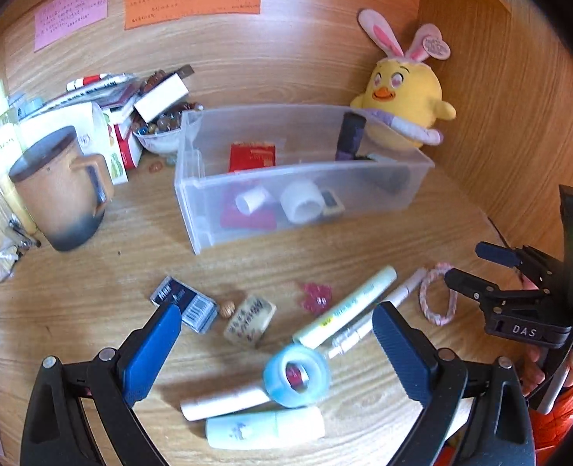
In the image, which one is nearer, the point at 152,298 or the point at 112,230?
the point at 152,298

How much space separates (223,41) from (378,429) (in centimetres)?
49.4

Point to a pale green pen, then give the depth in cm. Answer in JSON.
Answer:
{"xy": [347, 305], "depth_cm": 16.9}

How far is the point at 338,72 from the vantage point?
1.214 ft

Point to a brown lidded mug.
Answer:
(59, 187)

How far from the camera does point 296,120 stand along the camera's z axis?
0.304 m

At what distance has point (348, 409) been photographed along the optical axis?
0.128m

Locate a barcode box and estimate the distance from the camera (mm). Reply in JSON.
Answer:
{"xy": [184, 302], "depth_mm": 166}

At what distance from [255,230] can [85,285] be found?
0.181 m

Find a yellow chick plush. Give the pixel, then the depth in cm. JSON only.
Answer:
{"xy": [402, 98], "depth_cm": 29.8}

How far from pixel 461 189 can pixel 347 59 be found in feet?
1.039

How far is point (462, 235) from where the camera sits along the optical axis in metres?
0.259

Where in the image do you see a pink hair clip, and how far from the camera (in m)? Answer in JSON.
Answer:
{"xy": [317, 296], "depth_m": 0.187}

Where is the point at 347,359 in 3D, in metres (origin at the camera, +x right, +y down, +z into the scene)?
(0.046, 0.093, 0.155)

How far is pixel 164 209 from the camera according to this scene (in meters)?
0.243

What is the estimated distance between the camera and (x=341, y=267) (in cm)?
21.2

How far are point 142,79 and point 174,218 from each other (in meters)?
0.257

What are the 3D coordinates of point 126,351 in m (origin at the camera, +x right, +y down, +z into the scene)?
(-0.056, 0.042, 0.063)

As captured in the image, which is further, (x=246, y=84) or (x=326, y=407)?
(x=246, y=84)

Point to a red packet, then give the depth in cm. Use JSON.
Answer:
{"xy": [252, 156], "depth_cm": 27.4}

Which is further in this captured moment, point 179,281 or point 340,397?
point 179,281

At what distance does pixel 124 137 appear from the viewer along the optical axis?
0.810 feet

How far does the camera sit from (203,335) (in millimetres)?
157
